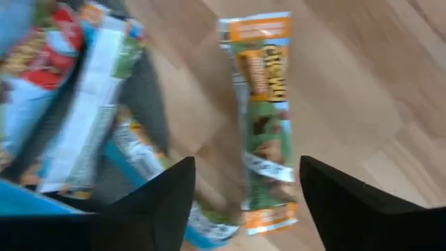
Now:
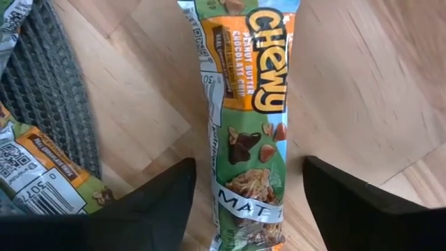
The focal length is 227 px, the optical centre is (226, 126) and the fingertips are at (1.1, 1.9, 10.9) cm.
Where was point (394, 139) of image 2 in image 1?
[370, 121]
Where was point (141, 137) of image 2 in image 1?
[195, 130]
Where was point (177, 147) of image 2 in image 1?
[217, 136]
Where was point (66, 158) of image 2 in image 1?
[151, 142]
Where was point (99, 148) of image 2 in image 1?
[168, 138]
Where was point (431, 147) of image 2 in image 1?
[399, 126]
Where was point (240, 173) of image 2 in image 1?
[260, 142]
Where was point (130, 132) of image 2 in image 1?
[189, 128]
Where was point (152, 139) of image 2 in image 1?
[202, 132]
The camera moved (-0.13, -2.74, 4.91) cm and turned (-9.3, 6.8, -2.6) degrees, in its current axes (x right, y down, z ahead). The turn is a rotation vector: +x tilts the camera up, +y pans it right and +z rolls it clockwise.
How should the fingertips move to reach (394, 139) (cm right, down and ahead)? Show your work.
Same point in image 1: (370, 121)
Lens distortion: small
With the camera's turn undone = (370, 121) rotated by (9.3, -6.8, 2.6) degrees = (337, 91)
Disparity in x = 337 - 394 = -57 px
Pixels from centre = 337 - 226 = 111 px
Depth = (focal length × move right - pixels from centre × move ahead) / disparity = (227 × (-0.13) - 111 × 4.91) / (-57) = (-29.51 - 545.01) / (-57) = -574.52 / (-57) = 10.1 cm
Right of the camera = (x - centre x) × depth / focal length = (394 - 226) × 10.1 / 227 = 7.5 cm
Down from the camera = (y - centre y) × depth / focal length = (139 - 126) × 10.1 / 227 = 0.6 cm
Offset = (right, down, depth) - fingertips = (7.5, 0.6, 10.1) - (1.1, 1.9, 10.9) = (6.4, -1.3, -0.8) cm
Is that point where the fingertips would close? no
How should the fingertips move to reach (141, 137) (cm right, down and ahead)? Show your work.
Same point in image 1: (195, 130)
Lens distortion: small
With the camera's turn undone = (195, 130) rotated by (9.3, -6.8, 2.6) degrees = (167, 90)
Disparity in y = 90 - 137 = -47 px
Pixels from centre = 90 - 126 = -36 px
Depth = (focal length × move down - pixels from centre × move ahead) / disparity = (227 × (-2.74) - (-36) × 4.91) / (-47) = (-621.98 - (-176.76)) / (-47) = -445.22 / (-47) = 9.5 cm
Right of the camera = (x - centre x) × depth / focal length = (141 - 226) × 9.5 / 227 = -3.6 cm
Down from the camera = (y - centre y) × depth / focal length = (137 - 126) × 9.5 / 227 = 0.5 cm
Offset = (right, down, depth) - fingertips = (-3.6, 0.5, 9.5) - (1.1, 1.9, 10.9) = (-4.7, -1.4, -1.4) cm
Is that point where the fingertips would close? no
